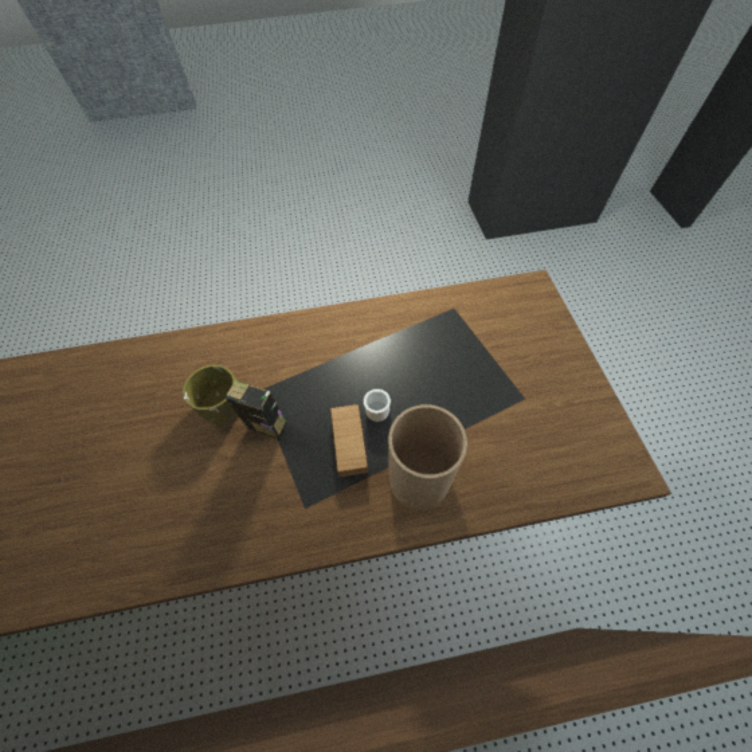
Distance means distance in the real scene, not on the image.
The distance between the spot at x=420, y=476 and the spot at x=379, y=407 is 29.4 cm.
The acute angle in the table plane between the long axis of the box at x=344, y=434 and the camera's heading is 6 deg.
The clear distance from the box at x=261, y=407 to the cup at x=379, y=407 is 16.7 cm.
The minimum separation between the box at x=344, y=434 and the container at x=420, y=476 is 4.2 cm.
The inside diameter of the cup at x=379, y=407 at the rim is 4.5 cm.
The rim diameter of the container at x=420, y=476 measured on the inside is 10.9 cm.
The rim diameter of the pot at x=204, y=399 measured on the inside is 9.6 cm.
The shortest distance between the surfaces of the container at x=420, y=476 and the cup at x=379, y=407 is 8.3 cm.
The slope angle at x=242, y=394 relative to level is 1 deg.
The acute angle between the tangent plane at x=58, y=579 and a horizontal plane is 0 deg.
